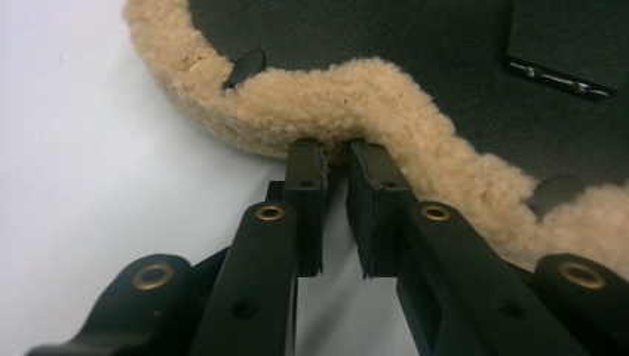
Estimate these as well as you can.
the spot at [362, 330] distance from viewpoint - 94 millimeters
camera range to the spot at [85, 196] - 110 millimeters
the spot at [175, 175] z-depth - 114 millimeters
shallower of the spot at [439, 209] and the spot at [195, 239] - the spot at [439, 209]
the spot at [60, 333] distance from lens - 92 millimeters
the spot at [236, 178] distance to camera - 114 millimeters
